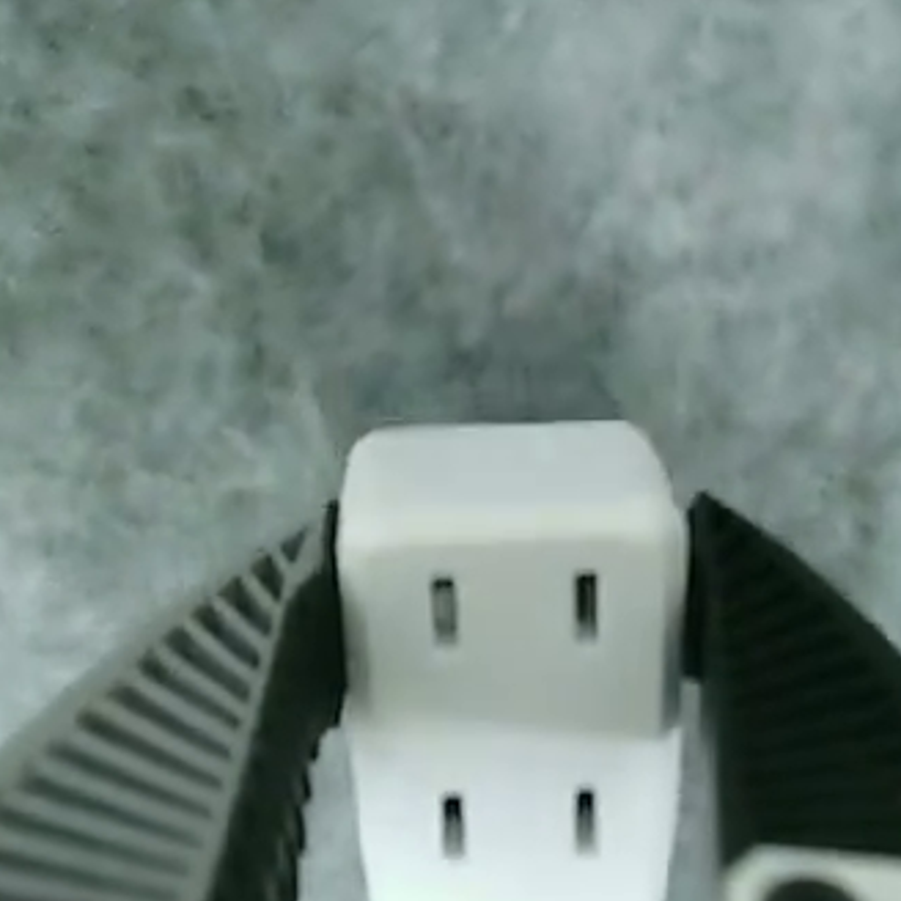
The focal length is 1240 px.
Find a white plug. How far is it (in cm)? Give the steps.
Pixel: (512, 553)
Edges: (346, 705), (676, 694)
Span in pixels = √((676 − 346)² + (705 − 694)²) = 330 px
Actual span ≈ 3.0 cm
Distance = focal length × actual span / span in pixels = 1240 × 3.0 / 330 = 11.3 cm
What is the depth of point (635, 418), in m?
0.134
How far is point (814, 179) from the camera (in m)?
0.122
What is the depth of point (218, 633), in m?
0.104
